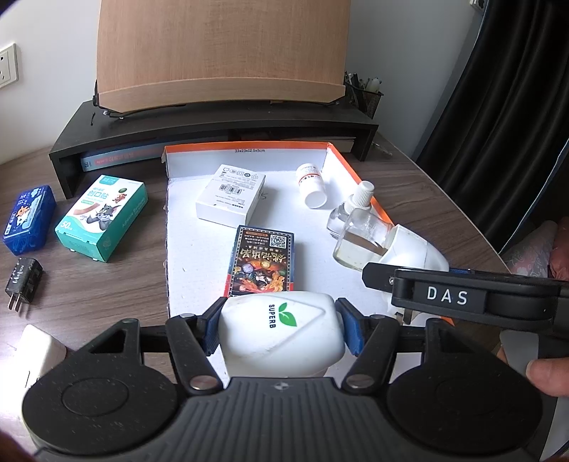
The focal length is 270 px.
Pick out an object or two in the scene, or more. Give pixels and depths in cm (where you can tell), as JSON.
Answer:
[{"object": "black plug adapter", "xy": [21, 281]}, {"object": "blue tin", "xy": [28, 218]}, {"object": "teal bandage box", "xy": [101, 216], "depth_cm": 22.6}, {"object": "small white pill bottle", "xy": [311, 184], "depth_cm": 31.2}, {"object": "white carton", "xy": [231, 197], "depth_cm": 27.7}, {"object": "orange-rimmed white box tray", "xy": [249, 145], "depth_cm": 32.7}]

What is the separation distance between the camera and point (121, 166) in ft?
1.090

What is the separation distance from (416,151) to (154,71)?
2.790 ft

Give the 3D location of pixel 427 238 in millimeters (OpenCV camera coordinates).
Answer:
(205, -6, 337)

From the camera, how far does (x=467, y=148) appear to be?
1.989 feet

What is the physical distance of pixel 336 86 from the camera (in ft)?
1.231

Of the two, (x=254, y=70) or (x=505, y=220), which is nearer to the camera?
(x=254, y=70)

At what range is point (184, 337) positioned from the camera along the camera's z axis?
0.273 ft

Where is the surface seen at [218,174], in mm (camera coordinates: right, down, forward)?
(-76, -81, 299)

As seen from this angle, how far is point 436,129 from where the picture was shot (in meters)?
0.683

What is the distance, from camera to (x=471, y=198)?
2.134 ft

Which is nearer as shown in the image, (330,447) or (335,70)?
(330,447)

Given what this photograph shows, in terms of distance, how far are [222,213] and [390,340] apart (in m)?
0.222

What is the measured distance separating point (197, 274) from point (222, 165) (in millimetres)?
144

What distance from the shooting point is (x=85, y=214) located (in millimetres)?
223

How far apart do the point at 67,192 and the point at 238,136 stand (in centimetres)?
27.1

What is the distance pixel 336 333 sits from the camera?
0.114m

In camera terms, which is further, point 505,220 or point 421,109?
point 421,109
